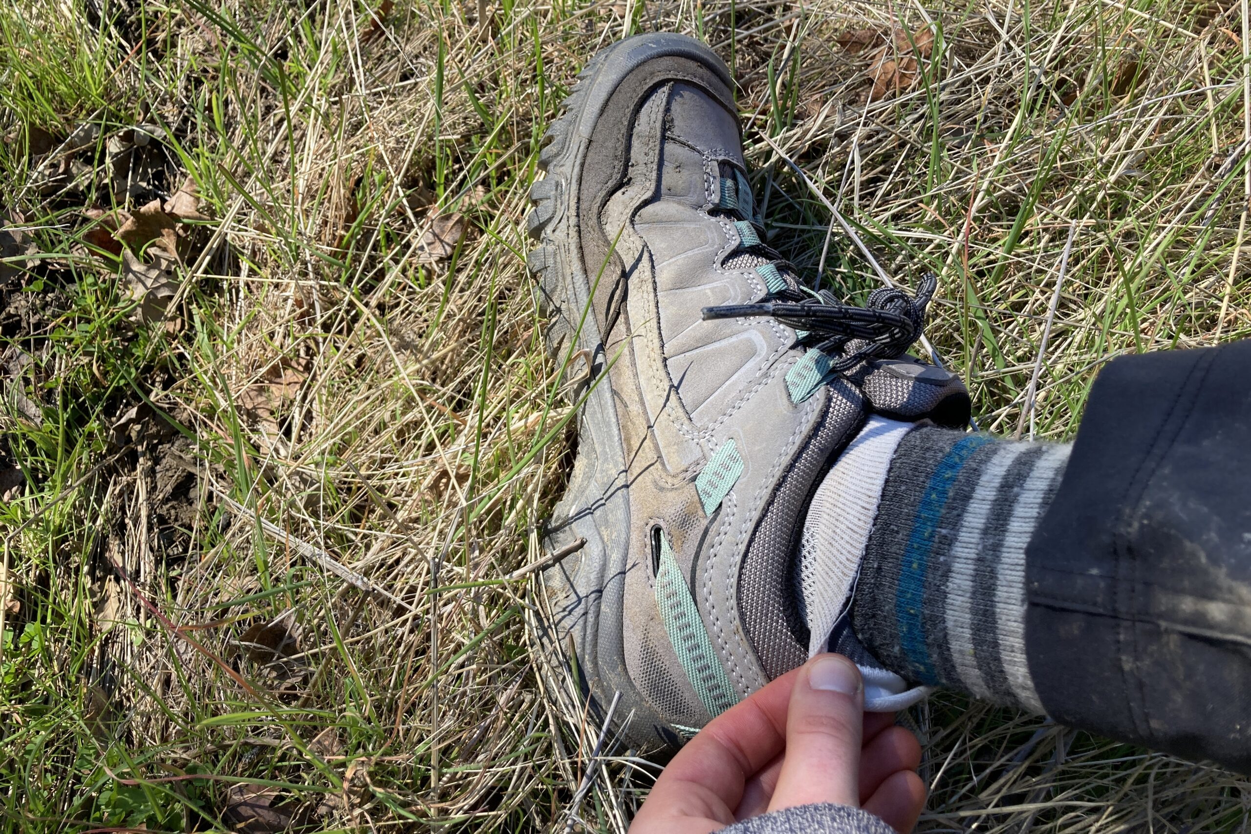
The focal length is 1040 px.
What's the range from the camera to the hiking boot?
Options: 11.2 inches | 17.4 inches
17.4 inches
How long is the hiking boot in actual size?
Options: 2.6 inches | 5.4 inches | 11.3 inches
11.3 inches
Depth of the black shoelace from the viewer?
Options: 23.3 inches | 15.8 inches
15.8 inches
